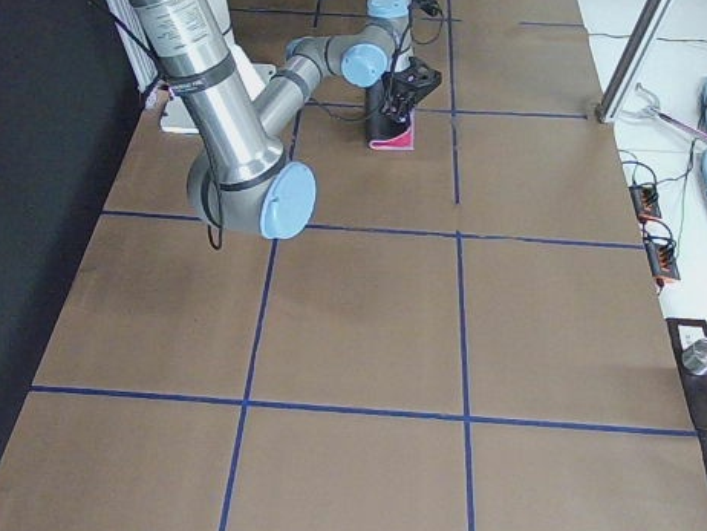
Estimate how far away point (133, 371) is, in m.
1.057
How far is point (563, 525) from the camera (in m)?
0.907
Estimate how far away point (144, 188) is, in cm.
130.5
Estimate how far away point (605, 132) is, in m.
1.411
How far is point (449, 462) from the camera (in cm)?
96.0
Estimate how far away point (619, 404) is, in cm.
101.9
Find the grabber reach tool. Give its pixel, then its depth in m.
(649, 103), 1.622 m
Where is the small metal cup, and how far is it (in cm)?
(701, 357), 107.7 cm
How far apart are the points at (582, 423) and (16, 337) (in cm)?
110.6
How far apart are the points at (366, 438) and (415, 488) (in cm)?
11.5
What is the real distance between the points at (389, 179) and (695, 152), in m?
0.862
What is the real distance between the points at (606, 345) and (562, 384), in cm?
12.9
